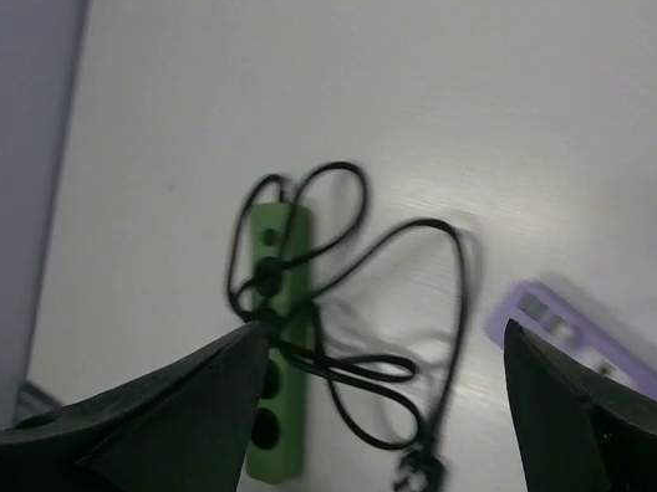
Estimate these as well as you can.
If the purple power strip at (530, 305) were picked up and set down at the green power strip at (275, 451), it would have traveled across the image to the left.
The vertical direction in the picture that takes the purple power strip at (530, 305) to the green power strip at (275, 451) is down.
